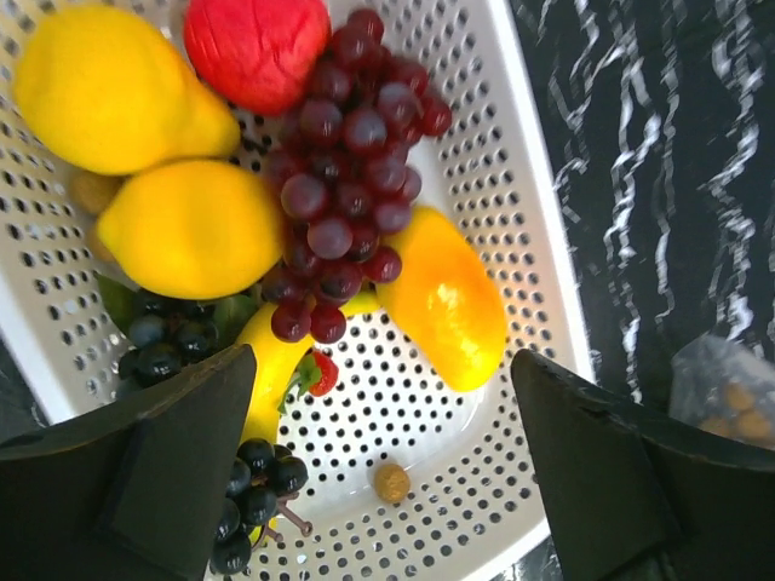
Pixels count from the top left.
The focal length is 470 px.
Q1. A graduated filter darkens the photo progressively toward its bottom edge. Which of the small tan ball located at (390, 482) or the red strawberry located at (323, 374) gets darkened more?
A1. The small tan ball

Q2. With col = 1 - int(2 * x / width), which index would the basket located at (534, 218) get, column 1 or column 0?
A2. Column 0

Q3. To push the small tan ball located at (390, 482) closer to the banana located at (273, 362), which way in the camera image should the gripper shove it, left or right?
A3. Left

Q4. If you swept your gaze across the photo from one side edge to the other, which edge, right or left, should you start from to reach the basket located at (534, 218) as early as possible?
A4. Right

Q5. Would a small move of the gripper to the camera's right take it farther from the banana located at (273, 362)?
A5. Yes

